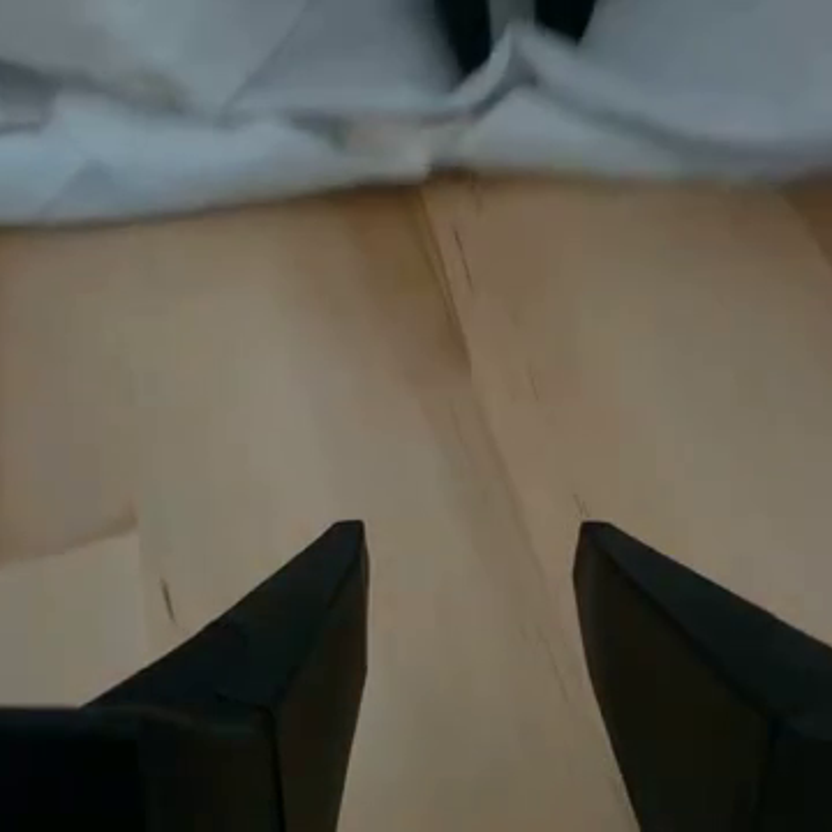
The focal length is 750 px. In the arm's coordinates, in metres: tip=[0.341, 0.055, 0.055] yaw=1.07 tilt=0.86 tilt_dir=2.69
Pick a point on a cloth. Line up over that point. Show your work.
Cloth: pixel (24, 112)
Where the gripper would land: (468, 640)
Error right in the picture ≈ -0.137 m
Error up in the picture ≈ 0.167 m
Picture right, in the arm's axes = (cos(yaw), sin(yaw)) = (cos(1.07), sin(1.07)) = (0.480, 0.877)
Picture up, in the arm's axes = (-sin(yaw), cos(yaw)) = (-0.877, 0.480)
Move = error right · picture right + error up · picture up = -0.137 · (0.480, 0.877) + 0.167 · (-0.877, 0.480) = (-0.212, -0.040) m
New position = tip + move = (0.341, 0.055) + (-0.212, -0.040) = (0.129, 0.015) m
Distance to move = √((-0.212)² + (-0.040)²) = 0.216 m
Lined up before moving (within 0.02 m)? 0.216 ≥ 0.02, so no
